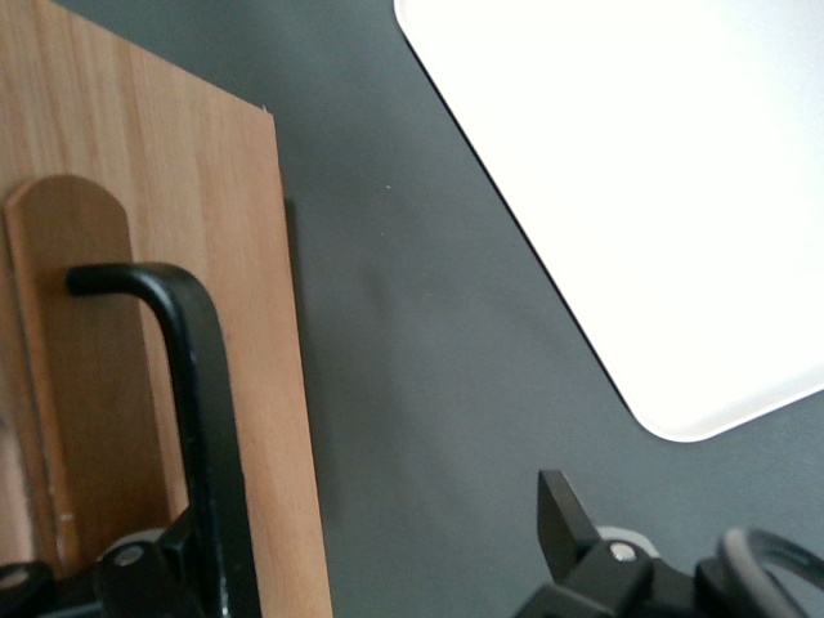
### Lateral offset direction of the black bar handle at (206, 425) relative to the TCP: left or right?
left

